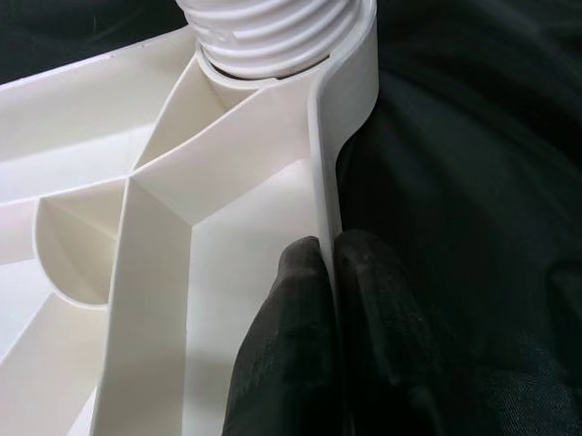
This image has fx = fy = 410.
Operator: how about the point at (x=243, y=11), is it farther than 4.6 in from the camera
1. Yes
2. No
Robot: 2
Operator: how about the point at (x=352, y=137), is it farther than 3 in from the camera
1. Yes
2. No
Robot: 1
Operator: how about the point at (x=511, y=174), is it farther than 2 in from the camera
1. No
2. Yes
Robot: 2
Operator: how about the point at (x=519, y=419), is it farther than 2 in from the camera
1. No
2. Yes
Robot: 2
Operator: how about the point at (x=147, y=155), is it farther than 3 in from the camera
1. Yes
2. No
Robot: 1
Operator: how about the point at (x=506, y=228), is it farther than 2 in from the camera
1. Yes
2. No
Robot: 1
